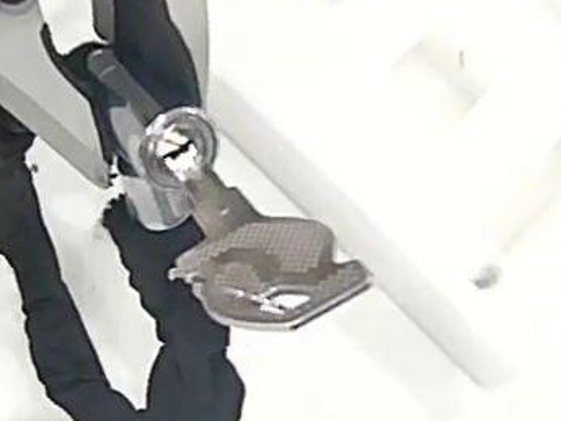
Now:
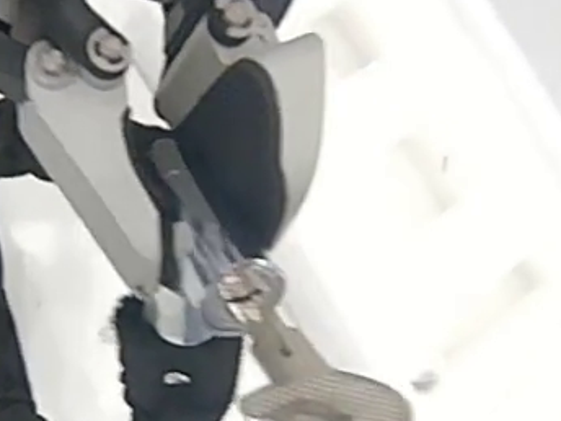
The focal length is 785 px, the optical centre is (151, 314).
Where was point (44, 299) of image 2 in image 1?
[97, 281]
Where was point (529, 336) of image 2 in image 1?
out of view
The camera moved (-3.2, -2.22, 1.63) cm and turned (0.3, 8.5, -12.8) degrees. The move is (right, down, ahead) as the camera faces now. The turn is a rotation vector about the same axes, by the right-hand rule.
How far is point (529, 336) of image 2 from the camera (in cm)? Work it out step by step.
Match in image 1: out of view, so can't triangulate
Estimated depth ≈ 45.5 cm
